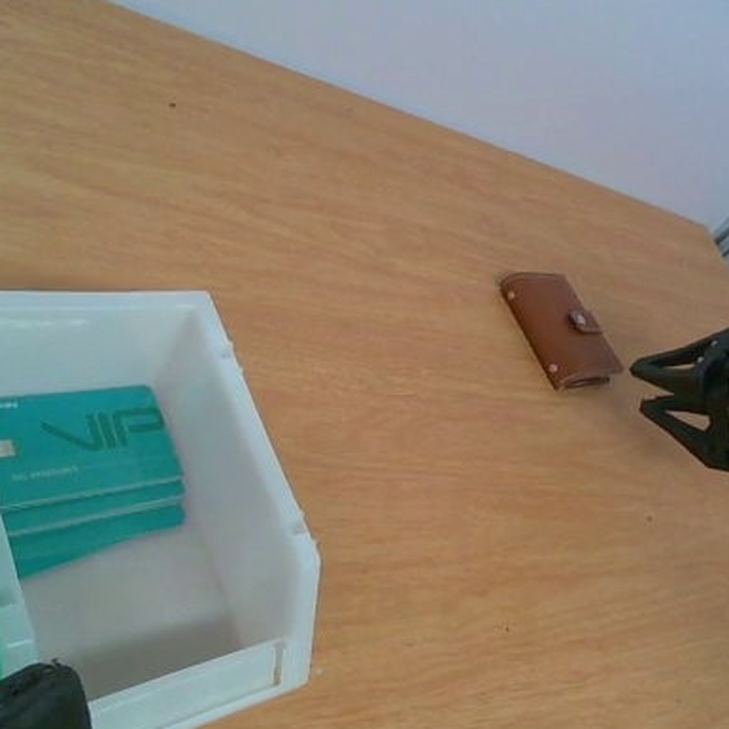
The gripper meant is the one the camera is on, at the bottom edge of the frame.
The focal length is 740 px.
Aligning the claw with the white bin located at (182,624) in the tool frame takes 117 millimeters to the left and 150 millimeters down.
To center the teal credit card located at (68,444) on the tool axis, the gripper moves 168 millimeters to the left and 74 millimeters down.
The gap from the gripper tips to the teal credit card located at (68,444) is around 295 millimeters.
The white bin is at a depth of 341 millimeters.
